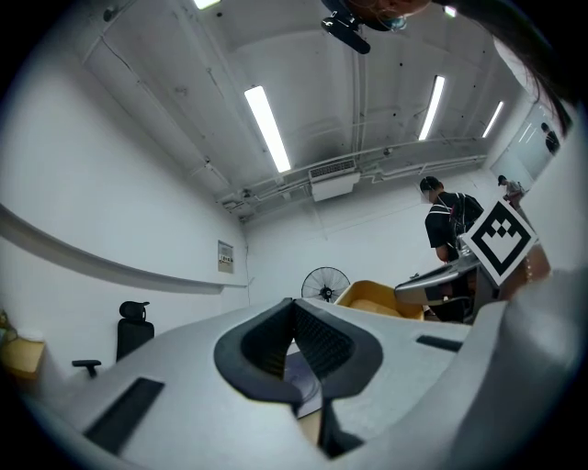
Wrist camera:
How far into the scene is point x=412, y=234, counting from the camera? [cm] Around 247.9cm.
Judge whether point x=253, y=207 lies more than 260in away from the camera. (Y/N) N
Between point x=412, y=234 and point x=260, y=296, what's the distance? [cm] About 356.9cm apart.
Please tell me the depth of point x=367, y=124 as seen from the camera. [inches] About 85.7in.
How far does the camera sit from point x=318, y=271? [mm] Estimated at 2224mm.
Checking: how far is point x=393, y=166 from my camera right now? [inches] That's 104.1in.
